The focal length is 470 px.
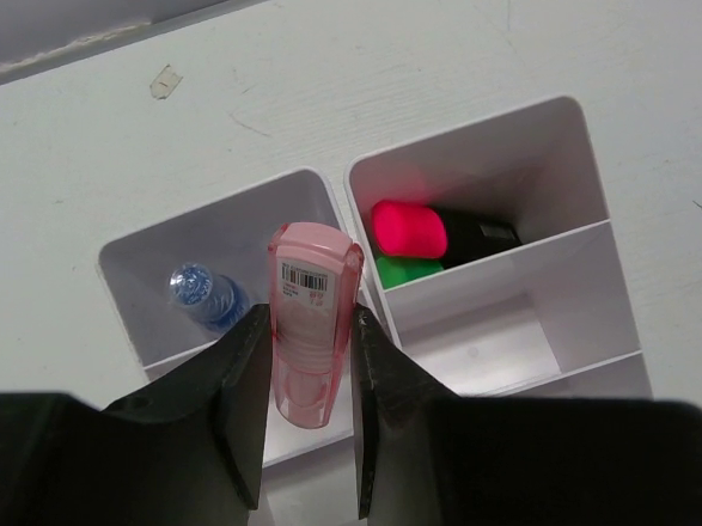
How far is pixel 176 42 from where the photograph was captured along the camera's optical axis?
14.91 inches

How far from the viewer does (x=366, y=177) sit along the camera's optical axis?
0.629 ft

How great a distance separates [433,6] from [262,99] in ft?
0.501

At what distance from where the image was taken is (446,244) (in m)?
0.229

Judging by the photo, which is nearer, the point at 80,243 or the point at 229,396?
the point at 229,396

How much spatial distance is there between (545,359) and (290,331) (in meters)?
0.193

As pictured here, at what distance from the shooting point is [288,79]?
35.8 centimetres

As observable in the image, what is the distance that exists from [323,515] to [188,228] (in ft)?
0.591

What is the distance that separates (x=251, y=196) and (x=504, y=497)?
167mm

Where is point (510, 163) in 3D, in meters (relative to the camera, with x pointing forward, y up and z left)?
(0.215, 0.045, -0.072)

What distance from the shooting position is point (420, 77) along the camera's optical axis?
1.145 ft

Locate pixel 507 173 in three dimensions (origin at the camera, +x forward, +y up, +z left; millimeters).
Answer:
(225, 42, -74)

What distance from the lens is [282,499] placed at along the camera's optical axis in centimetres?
26.6

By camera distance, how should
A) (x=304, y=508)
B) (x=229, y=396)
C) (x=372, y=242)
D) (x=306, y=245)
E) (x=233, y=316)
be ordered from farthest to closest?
(x=304, y=508), (x=372, y=242), (x=233, y=316), (x=306, y=245), (x=229, y=396)

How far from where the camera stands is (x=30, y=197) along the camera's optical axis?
1.131 feet

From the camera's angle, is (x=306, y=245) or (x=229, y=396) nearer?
(x=229, y=396)

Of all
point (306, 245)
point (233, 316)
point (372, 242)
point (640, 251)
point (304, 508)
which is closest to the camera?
point (306, 245)

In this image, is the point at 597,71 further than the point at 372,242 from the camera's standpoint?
Yes

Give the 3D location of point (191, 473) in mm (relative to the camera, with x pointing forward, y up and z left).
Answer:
(60, -27, 21)

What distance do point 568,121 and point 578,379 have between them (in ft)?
0.455

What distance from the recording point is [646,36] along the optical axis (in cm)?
34.4

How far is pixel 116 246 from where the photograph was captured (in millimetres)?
180

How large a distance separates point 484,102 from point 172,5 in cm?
28.4
